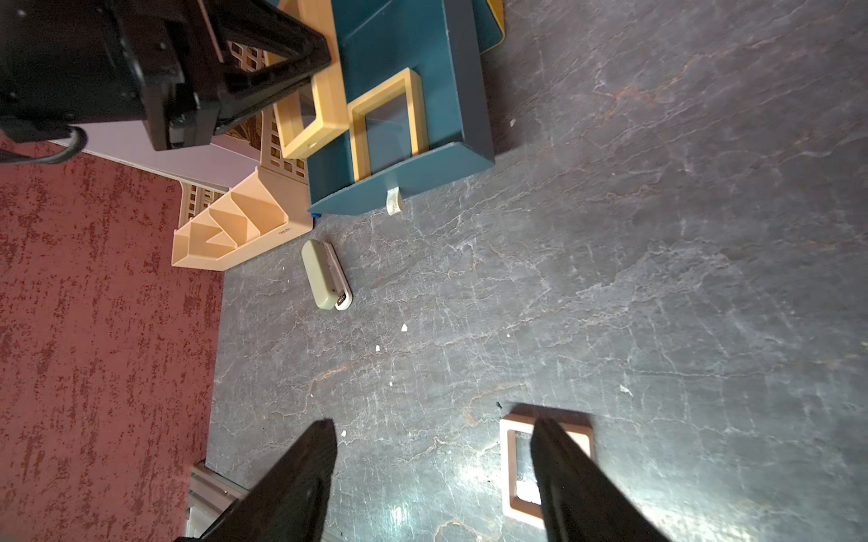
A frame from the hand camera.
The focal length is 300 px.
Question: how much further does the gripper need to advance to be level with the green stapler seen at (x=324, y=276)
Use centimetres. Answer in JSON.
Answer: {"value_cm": 29.0}

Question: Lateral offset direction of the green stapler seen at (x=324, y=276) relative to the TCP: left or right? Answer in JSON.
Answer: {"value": "left"}

